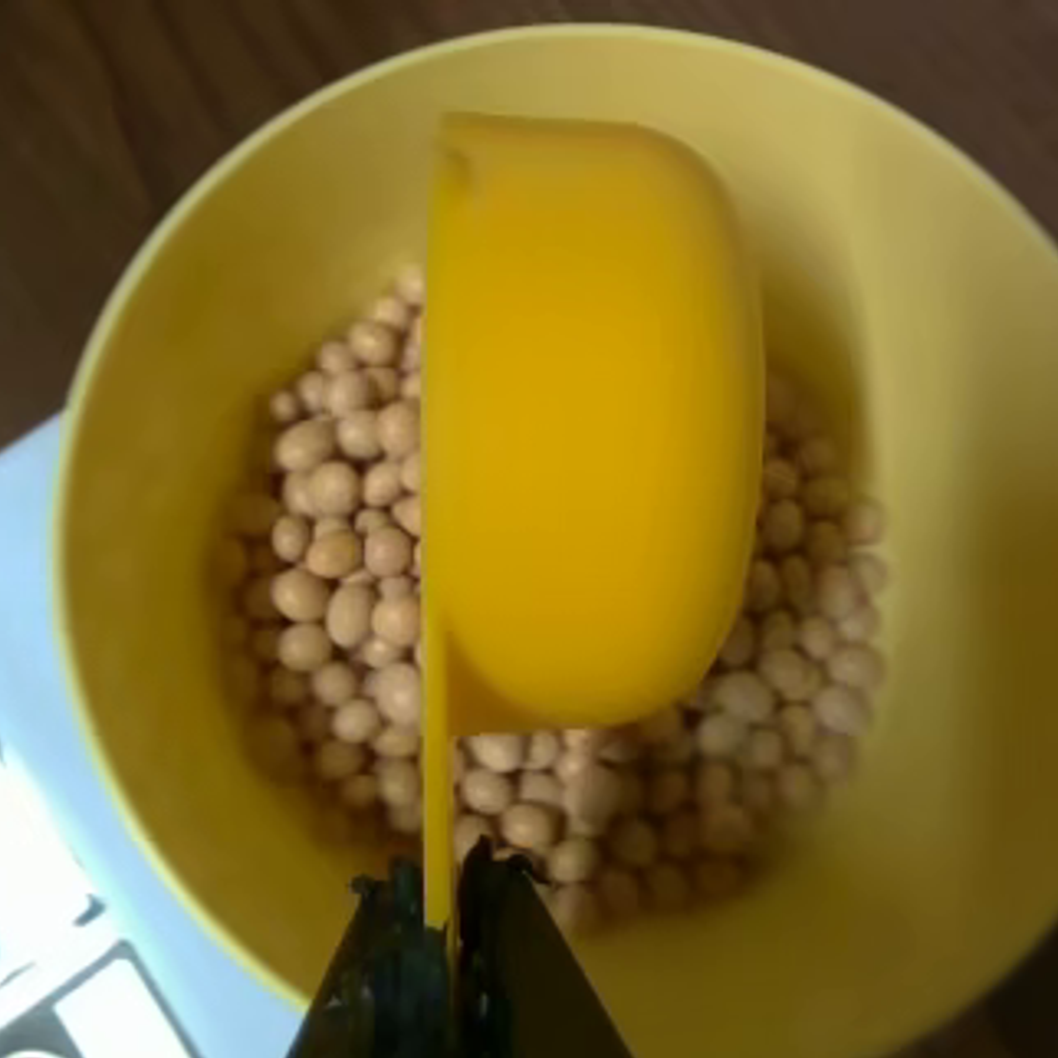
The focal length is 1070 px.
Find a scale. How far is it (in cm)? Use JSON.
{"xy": [1, 1020], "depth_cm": 16.4}
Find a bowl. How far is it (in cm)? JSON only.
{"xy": [934, 323], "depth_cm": 12.6}
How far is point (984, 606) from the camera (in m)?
0.127
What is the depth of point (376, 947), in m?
0.085
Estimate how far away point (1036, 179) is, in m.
0.216
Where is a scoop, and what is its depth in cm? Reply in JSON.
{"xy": [593, 409], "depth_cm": 9.2}
